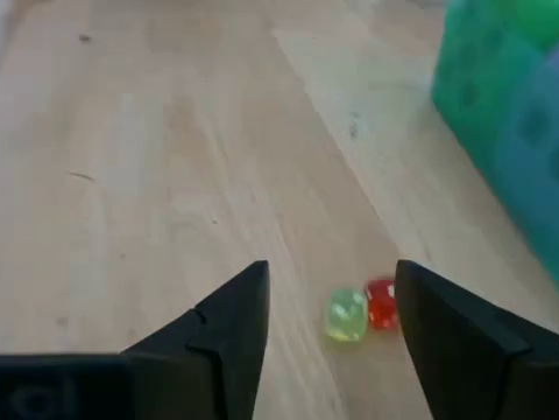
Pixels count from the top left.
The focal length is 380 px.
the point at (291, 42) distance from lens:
0.312 m
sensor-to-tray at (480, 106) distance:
0.204 m
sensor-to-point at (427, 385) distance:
0.084 m
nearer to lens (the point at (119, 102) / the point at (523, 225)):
the point at (523, 225)
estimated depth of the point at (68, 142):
0.199 m
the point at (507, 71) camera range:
0.181 m
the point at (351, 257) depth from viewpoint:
0.161 m
